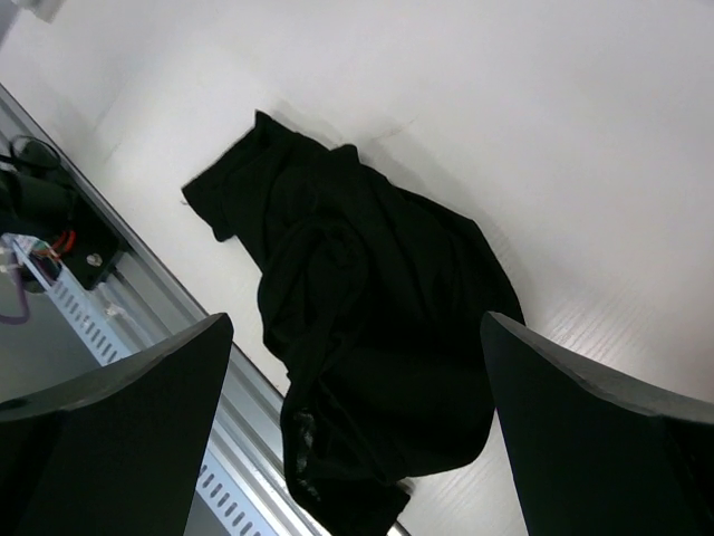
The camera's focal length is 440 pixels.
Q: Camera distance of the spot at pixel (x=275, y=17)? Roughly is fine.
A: 0.42 meters
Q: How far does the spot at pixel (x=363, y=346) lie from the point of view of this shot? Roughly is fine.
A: 0.32 meters
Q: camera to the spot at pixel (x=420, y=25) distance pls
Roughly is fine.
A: 0.37 meters
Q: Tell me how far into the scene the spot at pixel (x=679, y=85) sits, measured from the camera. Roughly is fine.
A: 0.31 meters
